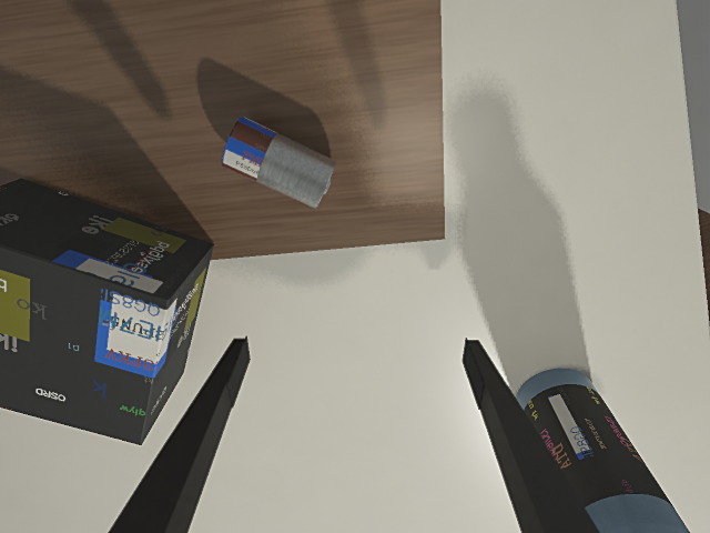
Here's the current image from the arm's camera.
Gripper pointing at the battery with under 4 cm of offset from its axis?
A) Yes B) No
Answer: B)
Which is more near to the fingers, the bottle or the box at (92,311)?
A) the box B) the bottle
Answer: A)
Forward distance along the approach axis, fingertips to the spot at (311,341)?
A) 3.9 cm B) 7.6 cm C) 14.6 cm
Answer: B)
How far must the end effector travel sideways and vertically to aim directly at the spot at (2,490)?
A) left 31.0 cm, then up 22.4 cm B) left 31.0 cm, then down 22.4 cm C) right 31.0 cm, then up 22.4 cm D) right 31.0 cm, then down 22.4 cm
Answer: B)
I need to line up with the spot at (219,304). How far sideways?
A) left 8.8 cm B) right 8.8 cm
Answer: A)
How far must you still advance to be level with the battery?
A) 3.1 cm B) 4.7 cm
Answer: B)
Quick one: depth of the spot at (219,304)?
A) 26.5 cm B) 12.6 cm C) 2.8 cm D) 6.0 cm
Answer: A)
